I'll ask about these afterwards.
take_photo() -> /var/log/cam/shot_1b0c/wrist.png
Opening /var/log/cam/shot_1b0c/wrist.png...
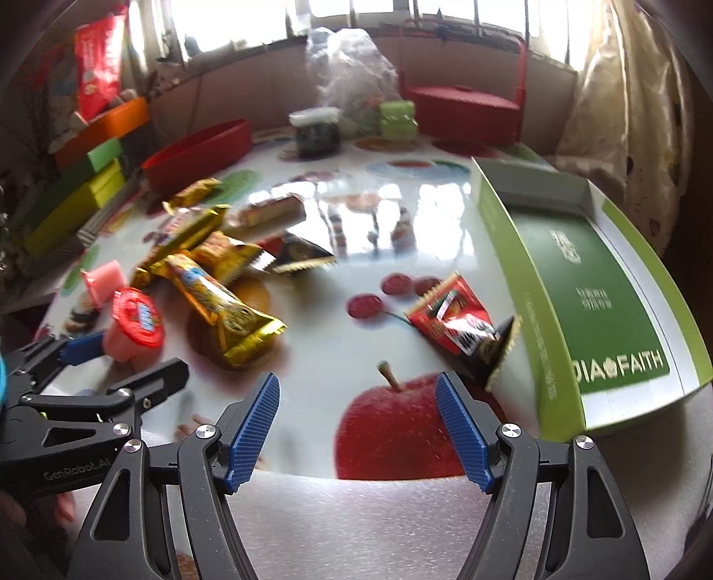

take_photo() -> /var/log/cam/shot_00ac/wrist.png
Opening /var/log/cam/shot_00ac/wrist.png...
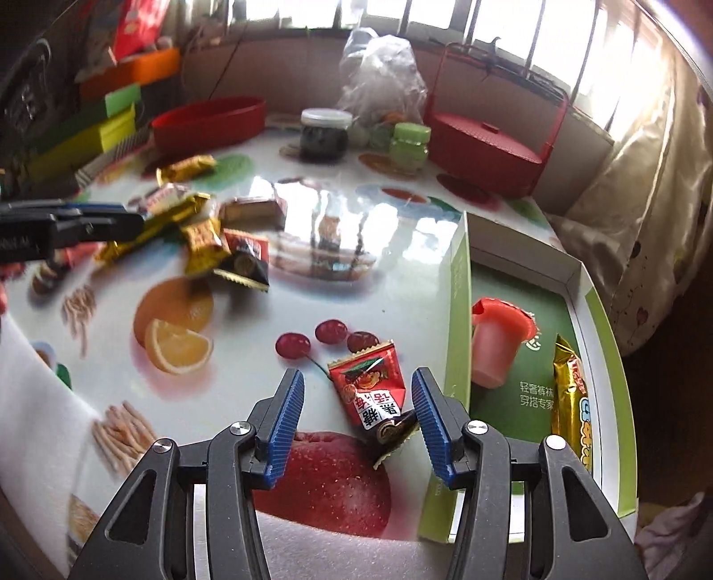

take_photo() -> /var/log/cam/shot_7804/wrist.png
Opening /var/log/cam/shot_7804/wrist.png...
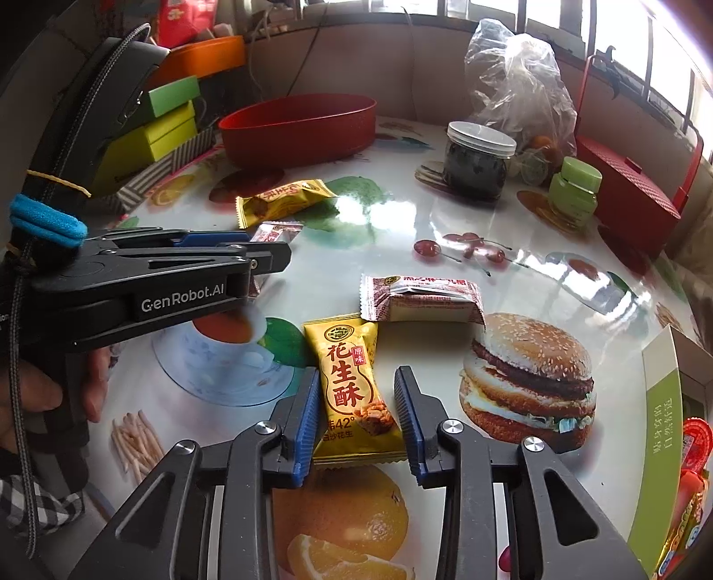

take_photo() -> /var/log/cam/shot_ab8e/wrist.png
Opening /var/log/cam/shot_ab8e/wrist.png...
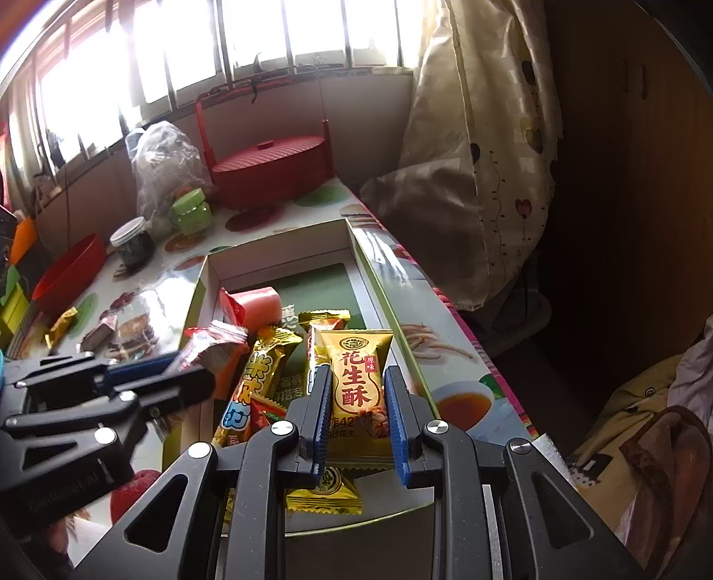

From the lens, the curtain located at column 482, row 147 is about 434 mm away.
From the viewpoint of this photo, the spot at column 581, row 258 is 539 mm away.
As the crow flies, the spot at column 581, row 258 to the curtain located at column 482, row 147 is 411 mm.
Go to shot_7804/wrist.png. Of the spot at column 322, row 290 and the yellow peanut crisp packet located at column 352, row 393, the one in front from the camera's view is the yellow peanut crisp packet located at column 352, row 393.
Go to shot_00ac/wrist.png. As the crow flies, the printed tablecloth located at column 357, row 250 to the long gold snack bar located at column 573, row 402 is 200 mm.
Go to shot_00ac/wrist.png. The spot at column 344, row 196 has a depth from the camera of 276 mm.
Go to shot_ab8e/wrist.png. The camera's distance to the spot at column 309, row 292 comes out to 240 mm.
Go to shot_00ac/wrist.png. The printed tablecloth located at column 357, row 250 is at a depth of 221 mm.
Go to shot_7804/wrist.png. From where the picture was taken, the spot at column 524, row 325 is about 146 mm away.
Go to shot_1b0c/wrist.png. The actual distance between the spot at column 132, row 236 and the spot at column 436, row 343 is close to 384 mm.
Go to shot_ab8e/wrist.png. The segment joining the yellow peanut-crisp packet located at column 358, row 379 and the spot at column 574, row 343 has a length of 839 mm.
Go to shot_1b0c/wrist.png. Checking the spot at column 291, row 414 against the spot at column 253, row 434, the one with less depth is the spot at column 253, row 434.
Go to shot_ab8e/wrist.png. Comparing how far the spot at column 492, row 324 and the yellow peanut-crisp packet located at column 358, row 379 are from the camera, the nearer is the yellow peanut-crisp packet located at column 358, row 379.
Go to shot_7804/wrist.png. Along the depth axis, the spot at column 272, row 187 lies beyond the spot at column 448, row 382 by 122 mm.
